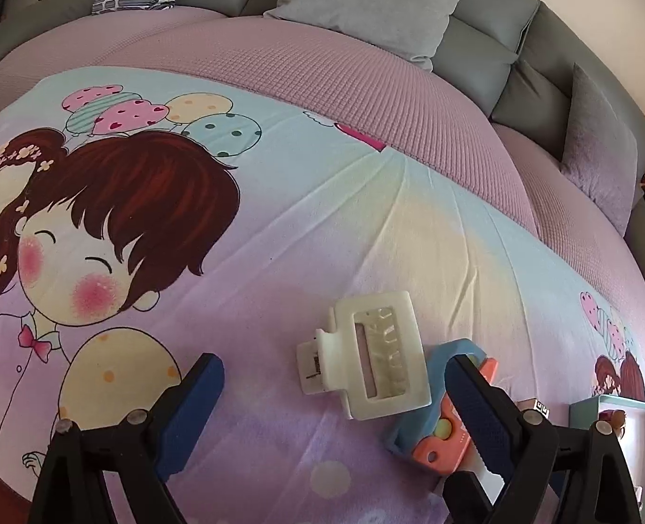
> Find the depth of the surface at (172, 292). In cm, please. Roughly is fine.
It's roughly 12 cm from the lens.
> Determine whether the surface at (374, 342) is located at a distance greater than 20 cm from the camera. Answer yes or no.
no
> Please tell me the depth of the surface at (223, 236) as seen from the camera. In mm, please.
I'd estimate 141 mm.
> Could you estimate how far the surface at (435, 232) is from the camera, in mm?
Maybe 196 mm.
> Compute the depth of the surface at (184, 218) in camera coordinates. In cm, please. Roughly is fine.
It's roughly 14 cm from the lens.
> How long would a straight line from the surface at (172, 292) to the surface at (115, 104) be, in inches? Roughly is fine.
About 8 in, straight-line.
